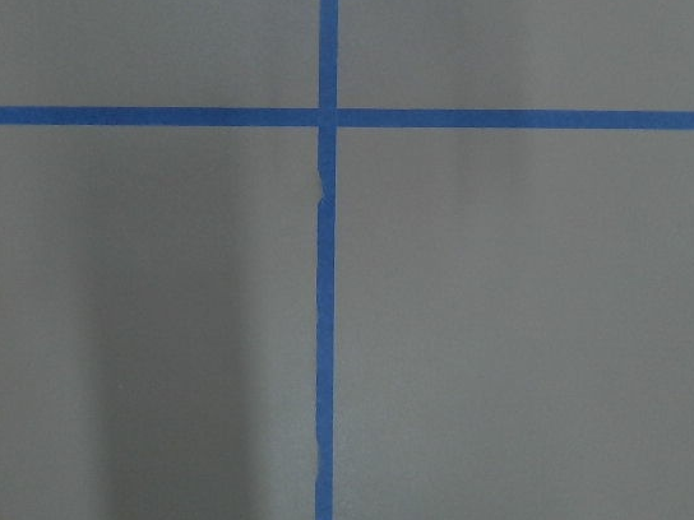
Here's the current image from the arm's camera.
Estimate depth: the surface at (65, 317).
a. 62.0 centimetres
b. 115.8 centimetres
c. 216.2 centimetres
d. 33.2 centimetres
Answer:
d.
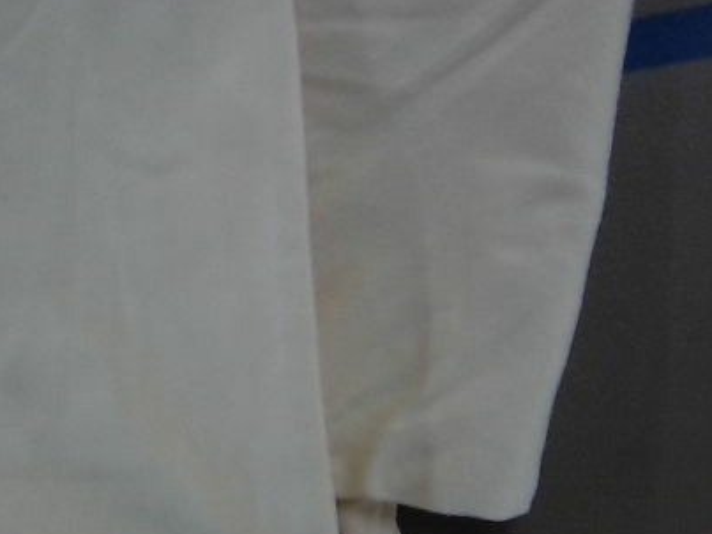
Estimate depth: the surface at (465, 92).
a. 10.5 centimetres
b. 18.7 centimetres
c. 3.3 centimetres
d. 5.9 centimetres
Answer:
b.
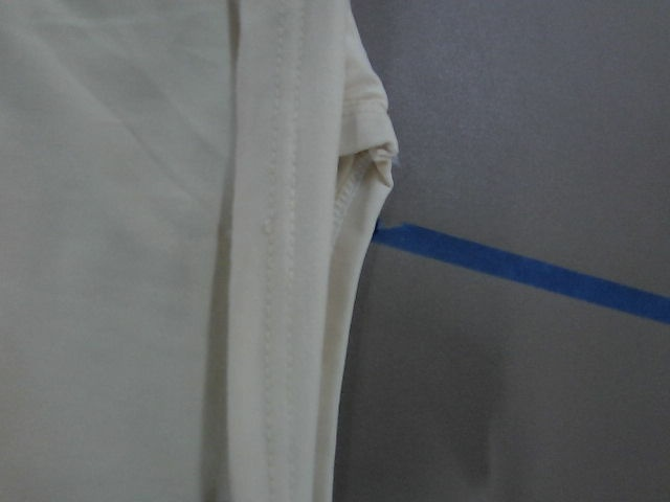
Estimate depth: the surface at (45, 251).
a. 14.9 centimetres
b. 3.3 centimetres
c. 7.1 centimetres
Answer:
a.
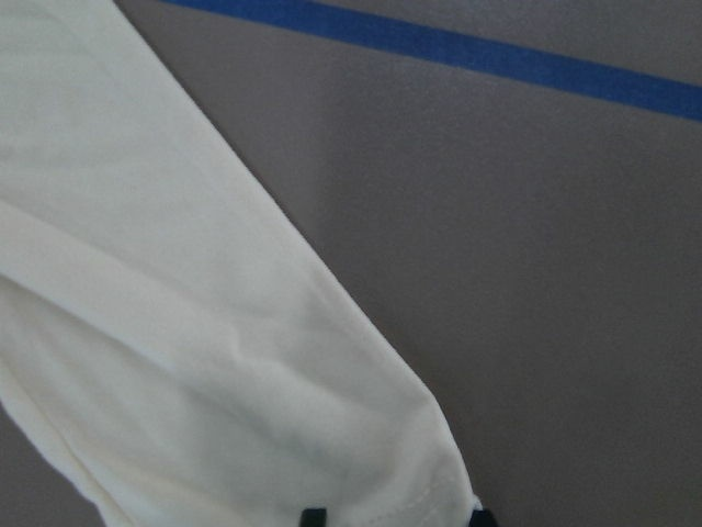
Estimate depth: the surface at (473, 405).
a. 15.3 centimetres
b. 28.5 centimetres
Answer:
a.
